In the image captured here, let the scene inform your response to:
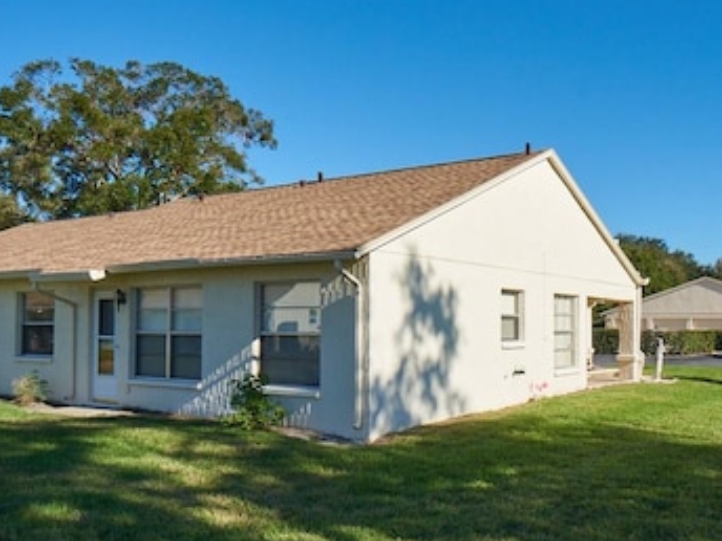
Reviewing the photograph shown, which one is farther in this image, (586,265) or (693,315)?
(693,315)

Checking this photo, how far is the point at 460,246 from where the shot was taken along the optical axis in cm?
1312

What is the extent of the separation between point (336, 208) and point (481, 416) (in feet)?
15.1

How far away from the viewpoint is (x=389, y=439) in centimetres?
1095

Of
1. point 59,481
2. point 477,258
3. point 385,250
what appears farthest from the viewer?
point 477,258

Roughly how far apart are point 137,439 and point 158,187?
2936 cm

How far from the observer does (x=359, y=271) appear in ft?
36.3

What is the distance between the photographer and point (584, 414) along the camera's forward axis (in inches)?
512

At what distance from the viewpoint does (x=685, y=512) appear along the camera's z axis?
6.40 metres

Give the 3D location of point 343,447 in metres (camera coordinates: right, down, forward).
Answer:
(-0.22, 2.38, 10.31)

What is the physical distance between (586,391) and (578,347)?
1081 millimetres

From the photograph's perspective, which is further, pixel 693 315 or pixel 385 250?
pixel 693 315

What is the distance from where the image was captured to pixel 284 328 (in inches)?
482

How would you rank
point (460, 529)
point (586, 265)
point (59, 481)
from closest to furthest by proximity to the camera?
point (460, 529) → point (59, 481) → point (586, 265)

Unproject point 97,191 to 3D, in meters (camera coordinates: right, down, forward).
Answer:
(-12.42, -3.70, 38.90)

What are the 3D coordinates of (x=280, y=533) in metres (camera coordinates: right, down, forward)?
(-0.63, 2.11, 6.18)

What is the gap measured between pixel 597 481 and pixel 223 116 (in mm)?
37123

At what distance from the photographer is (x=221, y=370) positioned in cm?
1289

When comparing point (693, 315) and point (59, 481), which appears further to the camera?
point (693, 315)

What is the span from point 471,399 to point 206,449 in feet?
17.0

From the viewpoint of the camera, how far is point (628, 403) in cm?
1464

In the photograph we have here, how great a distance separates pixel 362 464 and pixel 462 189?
608 centimetres

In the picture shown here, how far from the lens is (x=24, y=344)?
17.3 m
